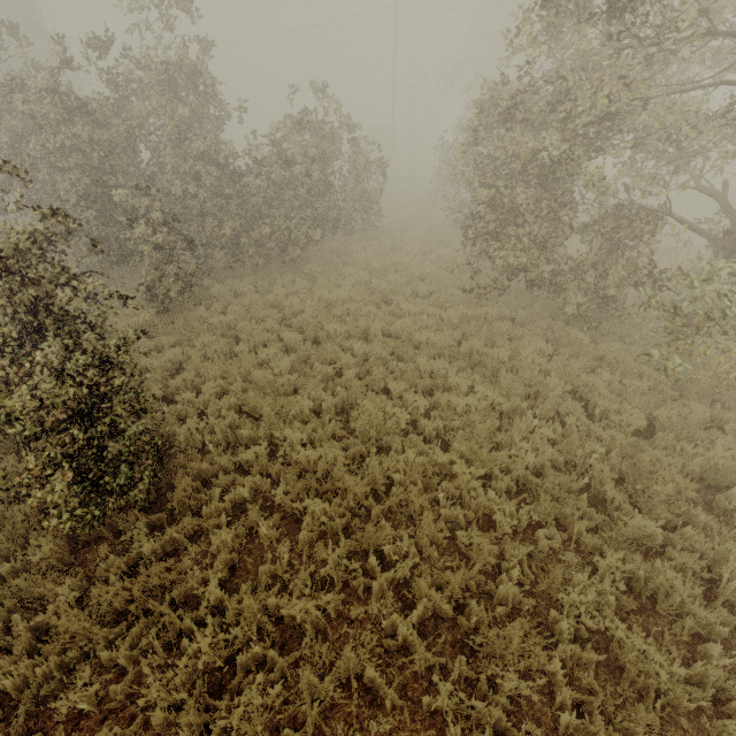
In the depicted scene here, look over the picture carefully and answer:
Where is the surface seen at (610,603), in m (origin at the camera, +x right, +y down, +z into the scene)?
(2.87, 2.79, 4.36)

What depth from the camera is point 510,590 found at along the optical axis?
442 cm

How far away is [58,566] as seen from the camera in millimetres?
4914

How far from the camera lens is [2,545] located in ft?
16.3

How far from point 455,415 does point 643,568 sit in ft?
10.8

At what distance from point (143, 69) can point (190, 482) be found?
12.7 meters

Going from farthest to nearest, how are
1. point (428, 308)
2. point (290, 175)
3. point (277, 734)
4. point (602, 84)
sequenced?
point (290, 175) → point (428, 308) → point (602, 84) → point (277, 734)

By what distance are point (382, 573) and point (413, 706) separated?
1374 mm

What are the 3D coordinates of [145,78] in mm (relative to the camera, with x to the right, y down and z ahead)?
(-7455, -9689, 12328)

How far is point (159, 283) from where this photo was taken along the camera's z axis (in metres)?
9.70

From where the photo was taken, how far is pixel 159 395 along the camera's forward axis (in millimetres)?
7516

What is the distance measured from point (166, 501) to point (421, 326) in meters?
7.17

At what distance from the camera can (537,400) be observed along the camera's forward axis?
292 inches

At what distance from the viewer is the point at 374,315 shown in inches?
430

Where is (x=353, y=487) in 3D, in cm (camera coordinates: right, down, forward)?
(-21, 177, 548)

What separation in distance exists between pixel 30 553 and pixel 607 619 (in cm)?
719

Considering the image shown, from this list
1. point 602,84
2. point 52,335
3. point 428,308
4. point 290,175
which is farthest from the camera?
point 290,175

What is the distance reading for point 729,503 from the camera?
5535 mm

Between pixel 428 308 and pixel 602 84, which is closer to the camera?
pixel 602 84

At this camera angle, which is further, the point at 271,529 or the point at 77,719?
the point at 271,529

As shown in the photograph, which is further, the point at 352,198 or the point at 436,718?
the point at 352,198

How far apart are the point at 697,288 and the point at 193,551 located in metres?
9.00

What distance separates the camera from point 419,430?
7004 millimetres
